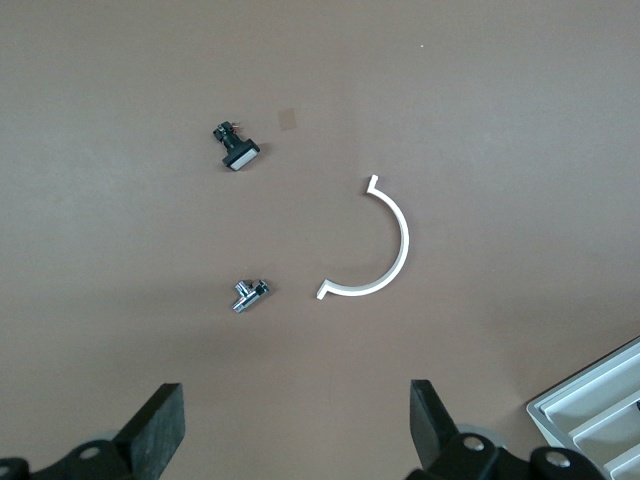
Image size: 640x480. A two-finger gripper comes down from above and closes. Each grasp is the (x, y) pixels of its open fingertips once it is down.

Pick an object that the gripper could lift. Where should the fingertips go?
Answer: [[235, 276], [259, 307]]

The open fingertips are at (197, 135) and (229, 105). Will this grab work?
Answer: No

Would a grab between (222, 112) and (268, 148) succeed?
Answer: No

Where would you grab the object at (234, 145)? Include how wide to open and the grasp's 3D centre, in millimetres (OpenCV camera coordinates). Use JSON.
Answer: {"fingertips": [[218, 174], [252, 125]], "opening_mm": 85, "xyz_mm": [-126, -135, 555]}

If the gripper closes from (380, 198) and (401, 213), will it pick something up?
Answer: No

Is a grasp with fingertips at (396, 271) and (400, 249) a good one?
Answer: No

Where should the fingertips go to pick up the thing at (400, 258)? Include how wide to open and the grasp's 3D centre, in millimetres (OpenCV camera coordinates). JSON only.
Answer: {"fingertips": [[388, 256], [408, 264]], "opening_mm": 32, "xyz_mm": [111, 24, 570]}

